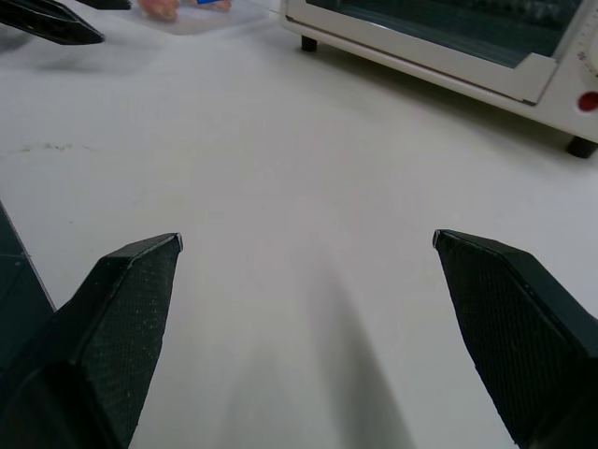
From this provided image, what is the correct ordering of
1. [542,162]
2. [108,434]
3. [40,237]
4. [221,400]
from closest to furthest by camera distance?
[108,434], [221,400], [40,237], [542,162]

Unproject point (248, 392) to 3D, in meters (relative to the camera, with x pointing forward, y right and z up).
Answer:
(0.115, -0.014, -0.053)

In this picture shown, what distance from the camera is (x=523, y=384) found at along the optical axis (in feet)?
0.217

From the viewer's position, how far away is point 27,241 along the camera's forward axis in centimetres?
15.8

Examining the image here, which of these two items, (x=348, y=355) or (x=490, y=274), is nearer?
(x=490, y=274)

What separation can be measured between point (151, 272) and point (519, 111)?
28.8cm

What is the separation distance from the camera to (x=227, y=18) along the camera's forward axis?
1.555 ft

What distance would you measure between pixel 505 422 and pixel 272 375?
7.1cm

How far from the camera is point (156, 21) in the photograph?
42.5 cm

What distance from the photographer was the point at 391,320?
0.141 m

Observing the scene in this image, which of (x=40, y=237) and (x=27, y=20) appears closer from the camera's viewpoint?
(x=40, y=237)

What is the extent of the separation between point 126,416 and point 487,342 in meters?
0.072

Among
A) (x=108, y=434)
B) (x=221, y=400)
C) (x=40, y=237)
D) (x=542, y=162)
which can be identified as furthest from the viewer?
(x=542, y=162)

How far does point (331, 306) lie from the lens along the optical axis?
145mm

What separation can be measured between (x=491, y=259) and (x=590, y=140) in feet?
0.839

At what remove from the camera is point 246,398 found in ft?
0.372

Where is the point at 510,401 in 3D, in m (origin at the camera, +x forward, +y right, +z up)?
(0.069, 0.041, -0.034)

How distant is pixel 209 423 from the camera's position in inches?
4.15

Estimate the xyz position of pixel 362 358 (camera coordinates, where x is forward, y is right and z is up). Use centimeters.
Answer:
(12.8, 2.4, -4.7)

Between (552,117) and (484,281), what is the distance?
0.245 meters

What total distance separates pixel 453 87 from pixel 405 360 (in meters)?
0.242

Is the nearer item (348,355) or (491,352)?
(491,352)

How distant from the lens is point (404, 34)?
0.984 feet
